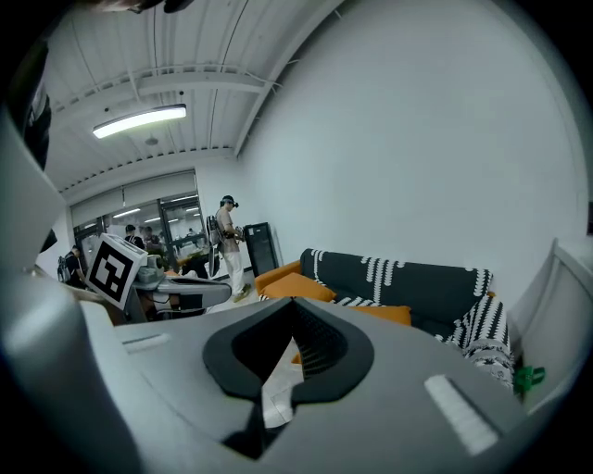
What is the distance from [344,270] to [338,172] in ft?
2.659

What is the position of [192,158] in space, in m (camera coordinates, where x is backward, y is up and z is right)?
(-2.255, 1.507, -2.075)

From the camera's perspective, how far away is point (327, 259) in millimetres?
1283

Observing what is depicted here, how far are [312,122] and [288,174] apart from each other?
2.085ft

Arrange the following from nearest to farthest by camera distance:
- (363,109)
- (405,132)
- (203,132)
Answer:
1. (405,132)
2. (363,109)
3. (203,132)

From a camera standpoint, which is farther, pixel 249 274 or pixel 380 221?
pixel 249 274

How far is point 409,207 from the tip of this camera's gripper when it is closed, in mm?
923

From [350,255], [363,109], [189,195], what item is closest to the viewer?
[363,109]

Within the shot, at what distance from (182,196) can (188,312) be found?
10.392ft

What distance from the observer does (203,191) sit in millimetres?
2457

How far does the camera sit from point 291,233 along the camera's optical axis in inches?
71.49

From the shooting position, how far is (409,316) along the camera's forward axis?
1.787ft

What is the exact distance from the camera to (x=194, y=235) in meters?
2.490

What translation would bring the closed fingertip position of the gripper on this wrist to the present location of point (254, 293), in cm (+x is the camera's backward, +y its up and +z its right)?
(-198.3, -92.9, -64.2)

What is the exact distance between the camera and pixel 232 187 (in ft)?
8.958

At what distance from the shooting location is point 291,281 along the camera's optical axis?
108.9cm

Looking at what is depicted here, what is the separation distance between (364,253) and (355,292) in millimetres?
321

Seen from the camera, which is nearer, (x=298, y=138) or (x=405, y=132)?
(x=405, y=132)

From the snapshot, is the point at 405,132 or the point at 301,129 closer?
the point at 405,132

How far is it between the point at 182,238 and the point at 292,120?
2823mm

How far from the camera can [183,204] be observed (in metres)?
2.372

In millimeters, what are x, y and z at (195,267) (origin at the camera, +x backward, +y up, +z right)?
(-2328, -661, -1907)

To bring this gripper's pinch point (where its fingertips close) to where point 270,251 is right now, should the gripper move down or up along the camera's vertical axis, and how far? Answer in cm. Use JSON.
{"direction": "down", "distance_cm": 24.9}

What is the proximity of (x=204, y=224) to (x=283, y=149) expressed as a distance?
6.938ft

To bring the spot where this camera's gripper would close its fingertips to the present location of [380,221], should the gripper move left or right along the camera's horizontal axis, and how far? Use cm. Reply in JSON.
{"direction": "right", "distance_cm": 59.2}

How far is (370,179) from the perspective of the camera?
0.849 meters

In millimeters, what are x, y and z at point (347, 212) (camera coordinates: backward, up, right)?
(-1067, 164, 425)
